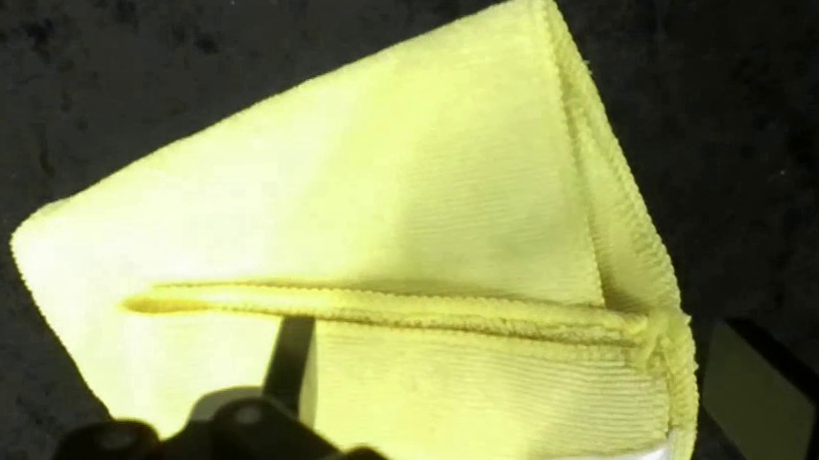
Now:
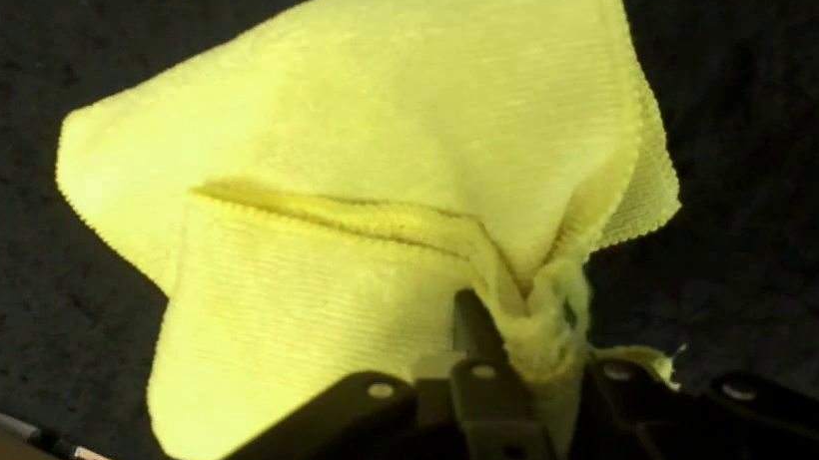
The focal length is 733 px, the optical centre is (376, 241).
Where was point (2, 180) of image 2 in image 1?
out of view
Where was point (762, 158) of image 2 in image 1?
[791, 345]
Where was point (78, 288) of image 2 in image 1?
[39, 406]
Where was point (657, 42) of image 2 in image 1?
[681, 215]
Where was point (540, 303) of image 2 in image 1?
moved
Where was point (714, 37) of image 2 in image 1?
[745, 215]
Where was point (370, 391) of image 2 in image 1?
on the gripper
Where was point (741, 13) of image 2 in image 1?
[776, 193]
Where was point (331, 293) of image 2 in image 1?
out of view
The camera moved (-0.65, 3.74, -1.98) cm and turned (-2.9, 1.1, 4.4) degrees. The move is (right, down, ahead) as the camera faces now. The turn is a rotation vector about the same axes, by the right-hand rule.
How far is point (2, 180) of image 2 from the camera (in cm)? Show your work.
Same point in image 1: out of view, so can't triangulate
Depth by eye ≈ 26.9 cm
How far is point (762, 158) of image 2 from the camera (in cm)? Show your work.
Same point in image 1: (791, 345)
Lens distortion: small
Without the rotation = (791, 345) rotated by (2.9, -1.1, -4.4) degrees = (776, 275)
Parallax in y = 275 - 158 = 117 px
Pixels from centre = 275 - 241 = 34 px
Depth = (focal length * move down - pixels from centre * move ahead) / parallax = (733 * 3.74 - 34 * (-1.98)) / 117 = (2741.42 - (-67.32)) / 117 = 2808.74 / 117 = 24.0 cm
